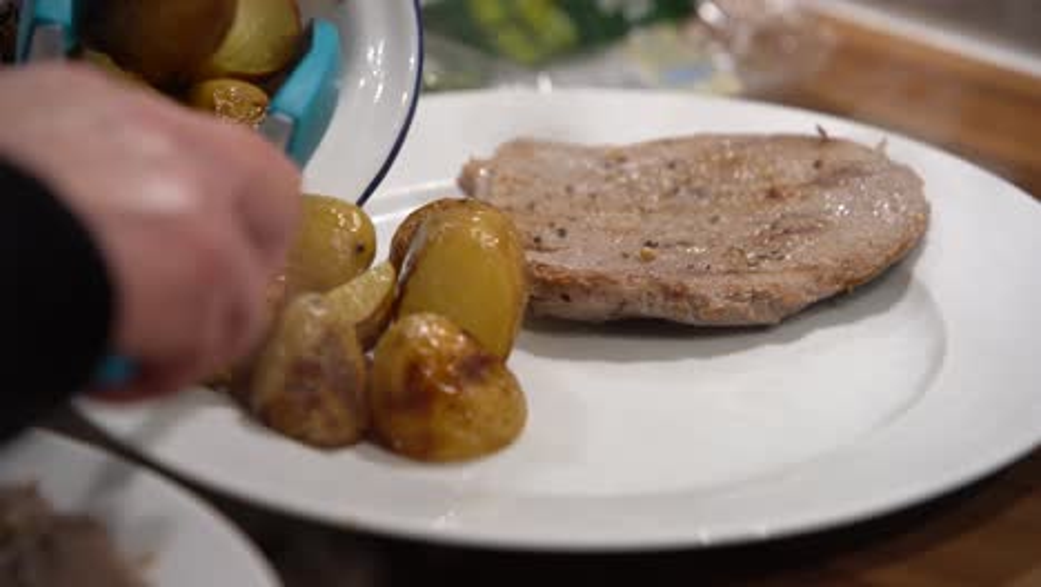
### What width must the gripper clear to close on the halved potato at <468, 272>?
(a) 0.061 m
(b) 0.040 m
(b)

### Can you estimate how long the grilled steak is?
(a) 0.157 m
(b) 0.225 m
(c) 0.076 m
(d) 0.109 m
(a)

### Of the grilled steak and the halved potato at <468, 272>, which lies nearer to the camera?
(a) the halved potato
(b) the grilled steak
(a)

